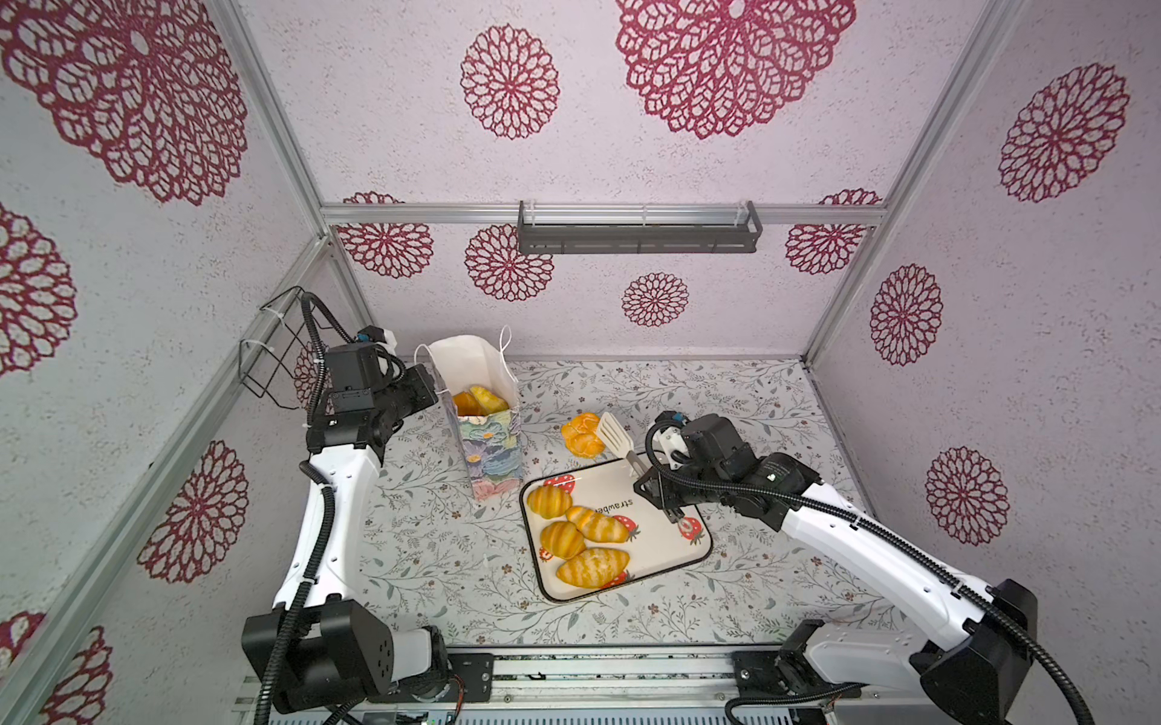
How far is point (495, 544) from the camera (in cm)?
91.5
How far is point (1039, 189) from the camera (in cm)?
66.2
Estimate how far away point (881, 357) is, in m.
1.011
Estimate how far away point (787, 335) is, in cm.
124.4
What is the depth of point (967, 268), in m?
0.787
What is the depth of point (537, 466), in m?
1.034
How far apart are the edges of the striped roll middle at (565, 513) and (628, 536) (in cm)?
13.6
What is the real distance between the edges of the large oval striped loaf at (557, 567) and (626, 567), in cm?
13.0
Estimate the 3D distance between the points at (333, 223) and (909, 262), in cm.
120.1
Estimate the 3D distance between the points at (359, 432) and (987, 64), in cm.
111.5
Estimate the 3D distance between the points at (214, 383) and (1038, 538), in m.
1.261
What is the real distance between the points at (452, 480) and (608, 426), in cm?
40.4
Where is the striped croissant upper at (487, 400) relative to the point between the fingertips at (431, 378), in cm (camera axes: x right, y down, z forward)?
6.7, 3.9, 15.9
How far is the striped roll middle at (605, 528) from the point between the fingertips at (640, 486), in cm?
17.6
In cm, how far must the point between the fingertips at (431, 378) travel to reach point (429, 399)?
10.9
